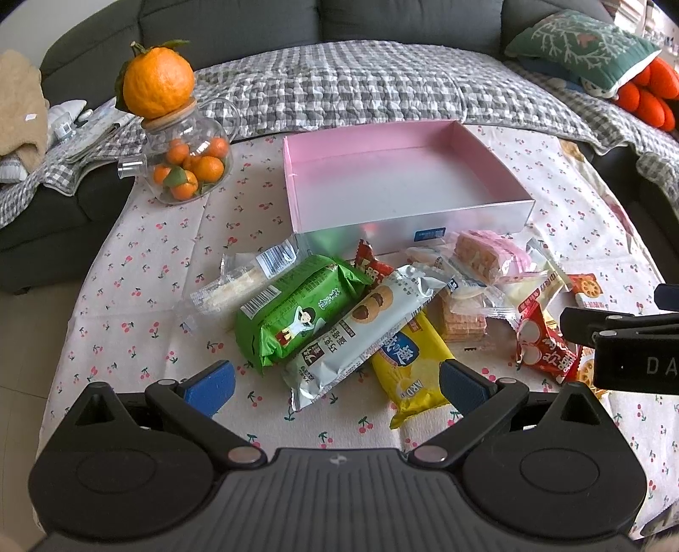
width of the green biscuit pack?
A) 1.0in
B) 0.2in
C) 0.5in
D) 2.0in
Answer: D
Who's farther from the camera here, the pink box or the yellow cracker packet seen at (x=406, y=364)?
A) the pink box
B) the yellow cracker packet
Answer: A
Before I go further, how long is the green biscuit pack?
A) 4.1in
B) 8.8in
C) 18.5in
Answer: A
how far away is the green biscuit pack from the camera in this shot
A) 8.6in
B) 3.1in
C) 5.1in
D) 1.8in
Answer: A
